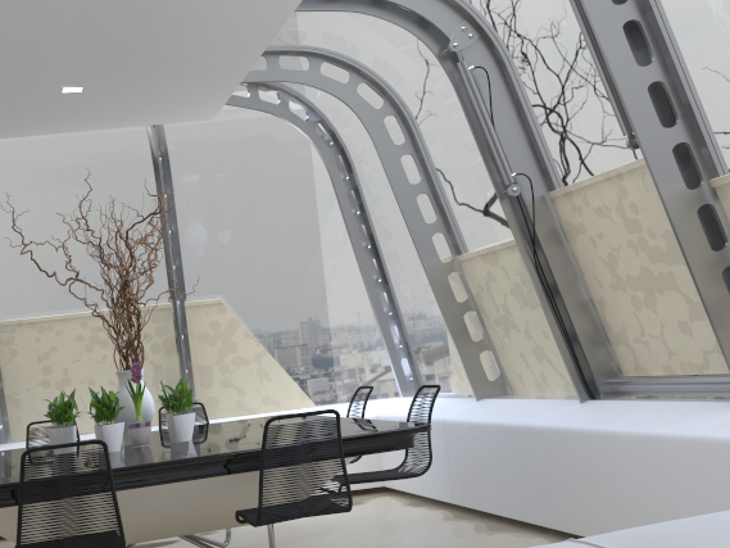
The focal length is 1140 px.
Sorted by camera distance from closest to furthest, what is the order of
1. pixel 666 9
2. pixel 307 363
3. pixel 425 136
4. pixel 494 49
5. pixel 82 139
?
pixel 666 9, pixel 494 49, pixel 425 136, pixel 82 139, pixel 307 363

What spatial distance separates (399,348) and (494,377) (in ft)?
5.63

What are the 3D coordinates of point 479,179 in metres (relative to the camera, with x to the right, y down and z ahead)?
(0.74, -0.61, 7.30)

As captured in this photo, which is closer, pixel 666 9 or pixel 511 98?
pixel 666 9

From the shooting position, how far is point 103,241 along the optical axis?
30.9 feet

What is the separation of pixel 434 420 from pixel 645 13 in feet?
12.5

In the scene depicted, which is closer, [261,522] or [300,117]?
[261,522]

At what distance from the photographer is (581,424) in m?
5.99

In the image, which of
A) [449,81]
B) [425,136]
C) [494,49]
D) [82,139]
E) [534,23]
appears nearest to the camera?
[534,23]

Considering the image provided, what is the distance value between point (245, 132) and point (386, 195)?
1.29 meters

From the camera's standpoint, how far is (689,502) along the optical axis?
502cm

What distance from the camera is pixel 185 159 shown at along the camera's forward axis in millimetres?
9301

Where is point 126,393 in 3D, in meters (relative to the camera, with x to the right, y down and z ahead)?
(-1.38, 0.69, 6.71)

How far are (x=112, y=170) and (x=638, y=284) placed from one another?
4932 mm

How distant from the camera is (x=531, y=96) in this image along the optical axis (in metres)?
6.30

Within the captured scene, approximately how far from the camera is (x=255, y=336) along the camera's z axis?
382 inches

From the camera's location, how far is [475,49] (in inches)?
251

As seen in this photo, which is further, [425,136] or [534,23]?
[425,136]

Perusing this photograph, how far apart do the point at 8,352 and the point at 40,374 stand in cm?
31

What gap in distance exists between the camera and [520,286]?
283 inches

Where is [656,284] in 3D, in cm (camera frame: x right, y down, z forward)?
(148, 5, 574)

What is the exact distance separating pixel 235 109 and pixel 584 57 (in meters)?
3.97

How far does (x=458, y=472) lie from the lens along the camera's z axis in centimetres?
767
